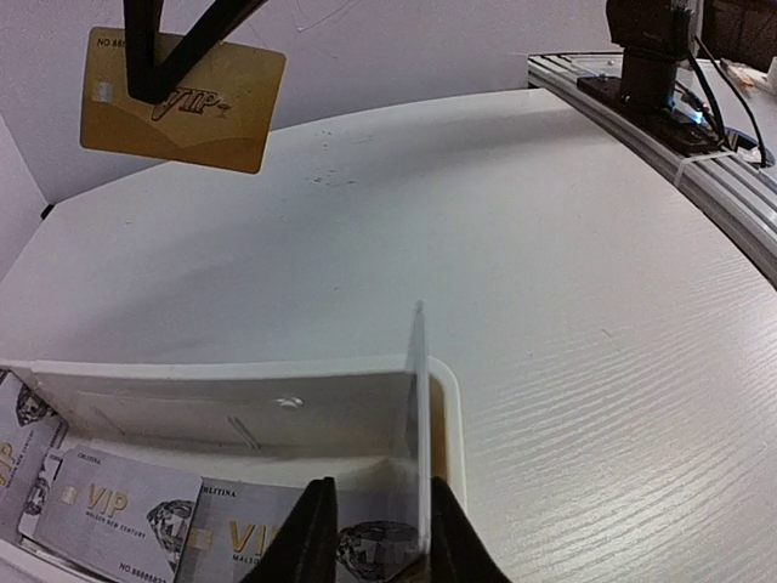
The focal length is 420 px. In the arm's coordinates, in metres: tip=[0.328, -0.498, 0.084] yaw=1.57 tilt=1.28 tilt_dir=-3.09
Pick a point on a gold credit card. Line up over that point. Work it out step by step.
Gold credit card: pixel (182, 103)
Going straight down, the gripper lands at: (401, 541)
Gap right in the image ≈ -0.067 m
Gap up in the image ≈ 0.122 m
Image right, in the arm's axes = (cos(yaw), sin(yaw)) = (cos(1.57), sin(1.57)) = (0.001, 1.000)
Image up, in the arm's axes = (-sin(yaw), cos(yaw)) = (-1.000, 0.001)
Move = gap right · image right + gap up · image up = -0.067 · (0.001, 1.000) + 0.122 · (-1.000, 0.001) = (-0.122, -0.067) m
Goal = tip + move = (0.328, -0.498) + (-0.122, -0.067) = (0.206, -0.565) m
Distance to move = √((-0.122)² + (-0.067)²) = 0.139 m
Already lined up (within 0.02 m)? 0.139 ≥ 0.02, so no
